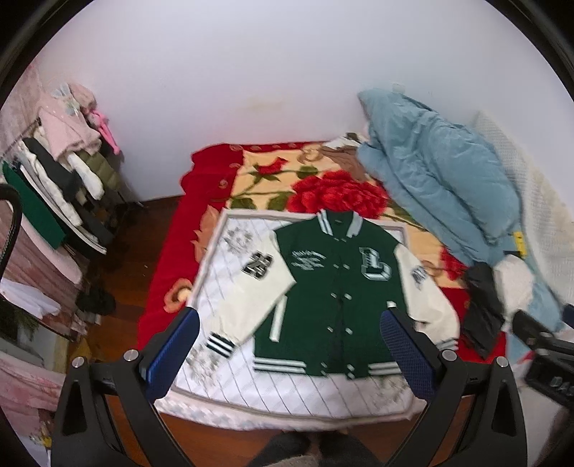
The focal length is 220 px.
**Question:** camera to the white quilted mat at x=230, y=273 distance pls
**Answer:** about 0.795 metres

**Question:** The wooden floor at x=144, y=244: less than 3.5 metres from camera? True or false?
**Answer:** true

**Question:** Is point x=448, y=286 farther from the camera than point x=191, y=374, or is it the other way around?
**Answer:** point x=448, y=286

**Question:** the camera and the green varsity jacket at x=334, y=295 less than 0.3 metres apart? True or false?
**Answer:** false

**Question:** What's the camera depth reading for point x=265, y=165?
**Answer:** about 1.123 metres

